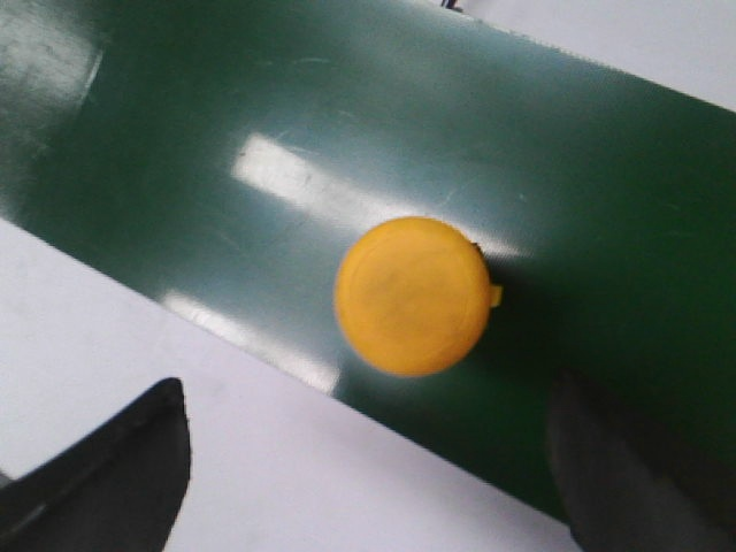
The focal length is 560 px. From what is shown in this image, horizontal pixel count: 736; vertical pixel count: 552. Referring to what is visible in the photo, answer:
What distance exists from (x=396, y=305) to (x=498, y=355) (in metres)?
0.093

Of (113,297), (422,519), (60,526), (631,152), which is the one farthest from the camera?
(113,297)

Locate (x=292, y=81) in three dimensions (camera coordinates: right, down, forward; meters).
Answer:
(-0.028, -0.072, 0.224)

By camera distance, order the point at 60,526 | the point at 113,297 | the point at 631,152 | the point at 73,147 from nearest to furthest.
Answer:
the point at 60,526, the point at 631,152, the point at 73,147, the point at 113,297

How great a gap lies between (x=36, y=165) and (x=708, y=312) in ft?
0.885

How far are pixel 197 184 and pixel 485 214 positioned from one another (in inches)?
4.55

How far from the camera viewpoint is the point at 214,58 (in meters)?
0.232

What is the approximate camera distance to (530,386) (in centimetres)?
20.1

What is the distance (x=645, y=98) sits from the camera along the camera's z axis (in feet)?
0.644

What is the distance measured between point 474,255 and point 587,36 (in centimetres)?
19.6

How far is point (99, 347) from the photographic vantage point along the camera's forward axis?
1.043 feet

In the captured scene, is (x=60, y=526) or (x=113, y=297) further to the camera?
(x=113, y=297)

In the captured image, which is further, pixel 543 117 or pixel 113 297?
pixel 113 297

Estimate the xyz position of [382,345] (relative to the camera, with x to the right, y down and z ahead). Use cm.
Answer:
(0.4, 1.8, 12.4)

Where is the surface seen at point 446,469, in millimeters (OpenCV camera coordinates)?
(40, 100, 275)

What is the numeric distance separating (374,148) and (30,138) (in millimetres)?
154

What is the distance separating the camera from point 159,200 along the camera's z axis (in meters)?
0.234

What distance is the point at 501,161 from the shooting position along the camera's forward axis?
0.674 feet

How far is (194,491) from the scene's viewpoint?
11.86 inches

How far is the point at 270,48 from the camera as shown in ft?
0.744

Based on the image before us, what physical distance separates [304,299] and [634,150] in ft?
0.425

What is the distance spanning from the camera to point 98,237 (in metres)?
0.240

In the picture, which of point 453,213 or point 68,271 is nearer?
point 453,213
